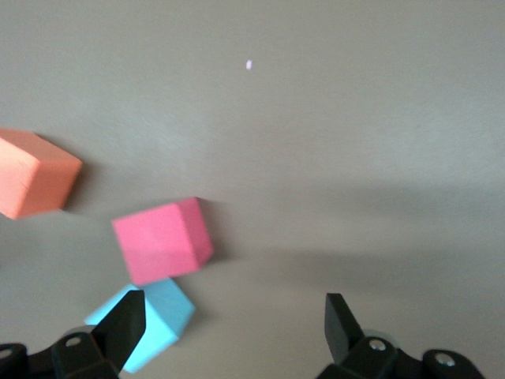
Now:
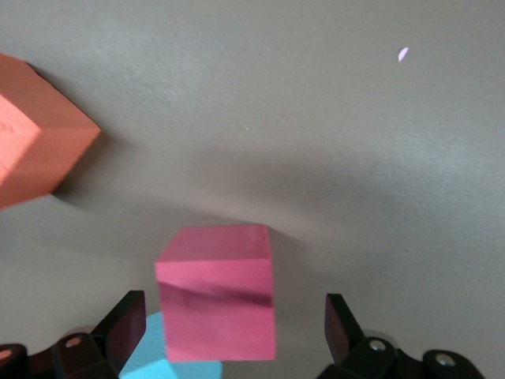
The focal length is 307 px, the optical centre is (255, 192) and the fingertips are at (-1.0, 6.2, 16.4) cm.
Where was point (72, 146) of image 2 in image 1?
[64, 172]
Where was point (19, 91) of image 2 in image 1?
[25, 142]
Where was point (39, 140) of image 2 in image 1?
[41, 168]
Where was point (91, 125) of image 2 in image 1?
[75, 160]
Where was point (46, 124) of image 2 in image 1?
[43, 158]
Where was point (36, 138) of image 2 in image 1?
[39, 167]
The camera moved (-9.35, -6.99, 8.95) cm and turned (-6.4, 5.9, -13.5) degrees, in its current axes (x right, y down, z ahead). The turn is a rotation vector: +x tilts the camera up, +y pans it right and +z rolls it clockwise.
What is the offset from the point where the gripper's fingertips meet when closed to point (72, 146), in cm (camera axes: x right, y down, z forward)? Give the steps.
In image 1: (64, 172)
Lens distortion: small
Without the rotation = (64, 172) rotated by (6.4, -5.9, 13.5) degrees = (28, 82)
Parallax in y = 82 − 146 = -64 px
Pixels from centre = 82 − 192 = -110 px
Depth = (focal length × move down − pixels from centre × move ahead) / parallax = (307 × (-6.99) − (-110) × 8.95) / (-64) = (-2145.93 − (-984.5)) / (-64) = -1161.43 / (-64) = 18.1 cm
Right of the camera = (x − centre x) × depth / focal length = (72 − 255) × 18.1 / 307 = -10.8 cm
Down from the camera = (y − centre y) × depth / focal length = (146 − 192) × 18.1 / 307 = -2.7 cm
From the fingertips = (right, down, depth) − fingertips = (-10.8, -2.7, 18.1) − (-1.0, 6.2, 16.4) = (-9.8, -8.9, 1.7) cm
Between the fingers? no
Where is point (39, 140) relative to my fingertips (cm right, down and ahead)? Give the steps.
In image 1: (41, 168)
Lens distortion: small
Without the rotation = (41, 168) rotated by (6.4, -5.9, 13.5) degrees = (1, 71)
Parallax in y = 71 − 140 = -69 px
Pixels from centre = 71 − 192 = -121 px
Depth = (focal length × move down − pixels from centre × move ahead) / parallax = (307 × (-6.99) − (-121) × 8.95) / (-69) = (-2145.93 − (-1082.95)) / (-69) = -1062.98 / (-69) = 15.4 cm
Right of the camera = (x − centre x) × depth / focal length = (39 − 255) × 15.4 / 307 = -10.8 cm
Down from the camera = (y − centre y) × depth / focal length = (140 − 192) × 15.4 / 307 = -2.6 cm
From the fingertips = (right, down, depth) − fingertips = (-10.8, -2.6, 15.4) − (-1.0, 6.2, 16.4) = (-9.8, -8.8, -1.0) cm
Between the fingers? no
